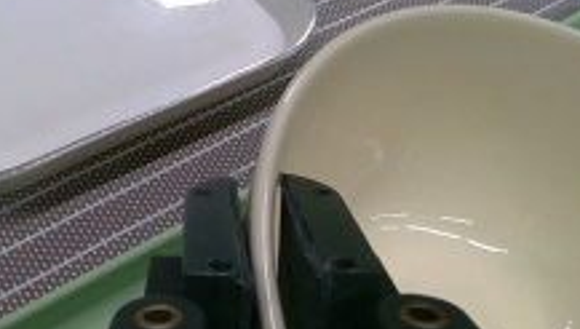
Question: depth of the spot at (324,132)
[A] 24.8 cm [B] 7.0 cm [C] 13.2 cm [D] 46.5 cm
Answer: C

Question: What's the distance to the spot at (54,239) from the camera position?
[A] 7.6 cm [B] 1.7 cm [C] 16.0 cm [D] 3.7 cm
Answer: C

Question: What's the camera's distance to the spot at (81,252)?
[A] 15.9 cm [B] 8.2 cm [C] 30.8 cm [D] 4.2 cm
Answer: A

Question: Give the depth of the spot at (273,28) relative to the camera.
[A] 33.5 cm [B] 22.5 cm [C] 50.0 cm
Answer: B

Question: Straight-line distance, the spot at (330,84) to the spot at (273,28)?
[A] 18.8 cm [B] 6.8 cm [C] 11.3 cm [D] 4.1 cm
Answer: C

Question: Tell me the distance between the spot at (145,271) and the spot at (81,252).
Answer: 2.2 cm

